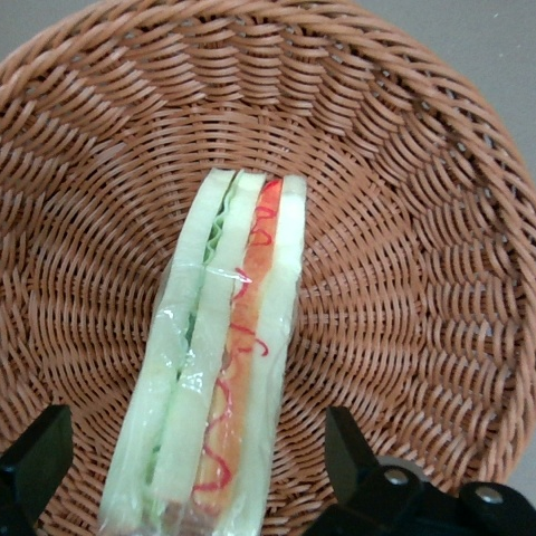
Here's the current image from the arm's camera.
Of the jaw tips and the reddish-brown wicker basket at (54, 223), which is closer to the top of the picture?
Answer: The reddish-brown wicker basket at (54, 223) is nearer the top of the picture than the jaw tips.
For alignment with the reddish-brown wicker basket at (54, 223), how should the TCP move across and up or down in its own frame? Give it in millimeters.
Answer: The gripper should go 83 millimeters left and 67 millimeters up.
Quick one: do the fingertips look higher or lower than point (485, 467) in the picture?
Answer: In the picture, the fingertips appear higher than point (485, 467).
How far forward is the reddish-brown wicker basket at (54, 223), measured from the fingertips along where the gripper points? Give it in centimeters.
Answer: I'd say 7.8 centimeters.
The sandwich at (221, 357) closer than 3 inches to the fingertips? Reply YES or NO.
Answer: YES.
